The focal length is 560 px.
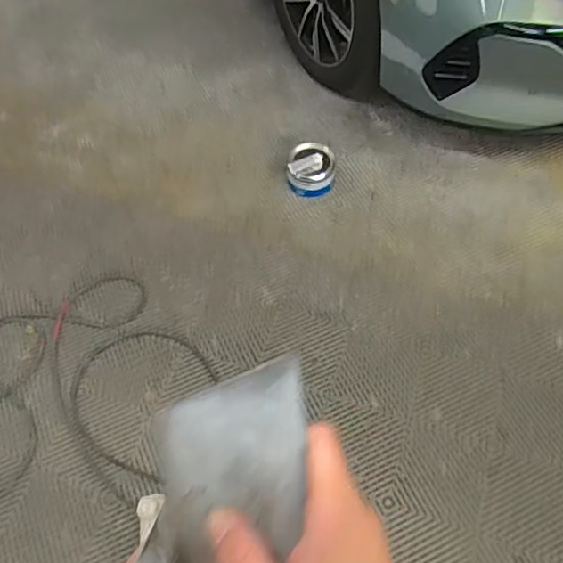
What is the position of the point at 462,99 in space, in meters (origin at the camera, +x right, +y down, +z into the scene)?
(0.494, -0.496, 1.537)

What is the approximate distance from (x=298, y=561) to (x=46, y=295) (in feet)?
5.11

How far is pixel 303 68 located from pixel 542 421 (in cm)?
135.8

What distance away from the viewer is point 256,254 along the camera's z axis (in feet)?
5.48

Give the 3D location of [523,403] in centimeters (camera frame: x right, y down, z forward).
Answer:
(62.0, 31.2, 144.7)

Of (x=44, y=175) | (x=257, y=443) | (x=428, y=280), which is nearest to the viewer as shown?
(x=257, y=443)

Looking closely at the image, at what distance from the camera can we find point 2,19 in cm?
214.1

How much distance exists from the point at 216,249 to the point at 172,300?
20.0 cm

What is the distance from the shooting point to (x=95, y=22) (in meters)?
2.16

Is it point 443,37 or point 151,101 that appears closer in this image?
point 443,37

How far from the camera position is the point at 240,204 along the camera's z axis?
173.7 cm

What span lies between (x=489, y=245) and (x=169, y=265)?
94.5 centimetres

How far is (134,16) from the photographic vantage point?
218.3 cm

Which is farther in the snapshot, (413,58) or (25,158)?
(25,158)

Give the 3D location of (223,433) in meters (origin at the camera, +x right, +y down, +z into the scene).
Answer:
(-0.028, 0.072, 0.268)

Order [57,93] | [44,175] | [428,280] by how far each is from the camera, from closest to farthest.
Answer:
[428,280], [44,175], [57,93]

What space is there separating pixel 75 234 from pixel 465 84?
1.20 meters

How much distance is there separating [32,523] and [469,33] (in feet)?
5.23

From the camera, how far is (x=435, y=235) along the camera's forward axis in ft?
5.53

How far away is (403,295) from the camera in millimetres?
1598

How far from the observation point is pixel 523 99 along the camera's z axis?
1.50 metres

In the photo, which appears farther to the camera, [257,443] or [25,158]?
[25,158]

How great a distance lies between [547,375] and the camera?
1483 mm
